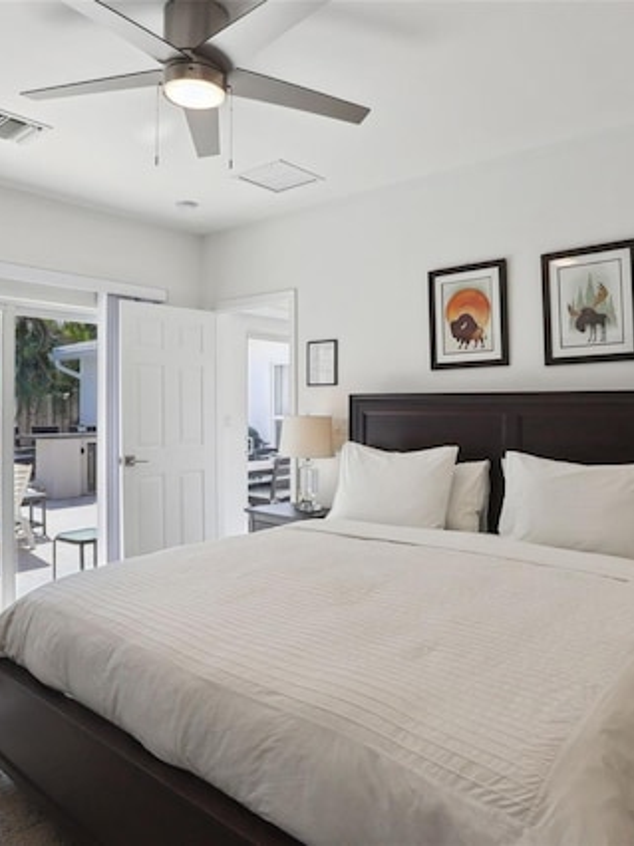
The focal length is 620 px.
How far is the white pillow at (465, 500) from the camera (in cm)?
315.6
